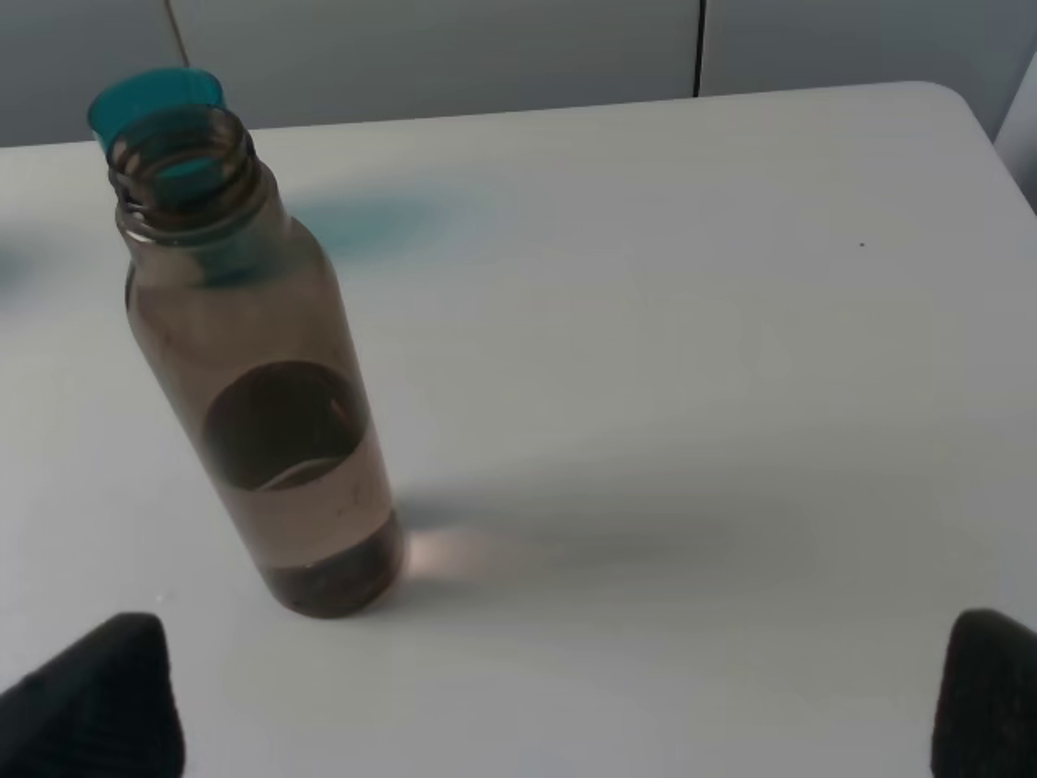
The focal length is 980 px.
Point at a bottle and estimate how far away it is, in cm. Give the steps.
Pixel: (235, 315)
Endpoints: (172, 404), (343, 312)
Size in pixels = √((343 − 172)² + (404 − 312)²) = 194 px
Actual size ≈ 6.1 cm
Depth = focal length × actual size / size in pixels = 980 × 6.1 / 194 = 30.8 cm
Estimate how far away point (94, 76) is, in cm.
79.3
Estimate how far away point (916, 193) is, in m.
0.597
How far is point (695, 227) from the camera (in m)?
0.583
